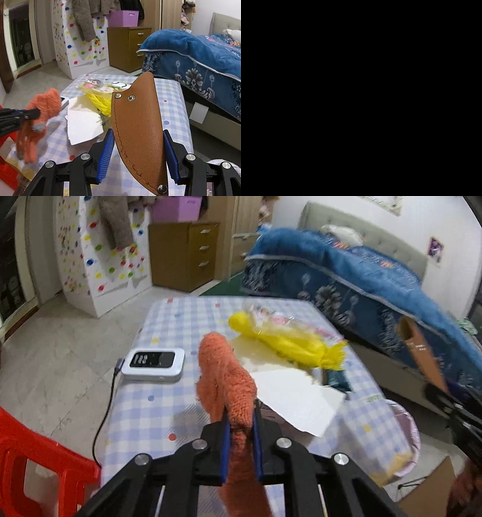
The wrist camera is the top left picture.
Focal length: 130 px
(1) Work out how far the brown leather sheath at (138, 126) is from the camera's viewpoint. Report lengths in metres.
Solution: 0.114 metres.
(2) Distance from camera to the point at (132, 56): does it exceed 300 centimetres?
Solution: No.
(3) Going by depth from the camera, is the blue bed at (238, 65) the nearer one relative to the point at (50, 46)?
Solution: Yes.
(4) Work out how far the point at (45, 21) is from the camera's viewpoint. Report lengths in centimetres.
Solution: 211.8 centimetres.
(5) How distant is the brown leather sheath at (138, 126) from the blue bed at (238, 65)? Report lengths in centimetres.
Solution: 52.5 centimetres.
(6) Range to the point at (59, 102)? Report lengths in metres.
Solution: 0.265 metres.
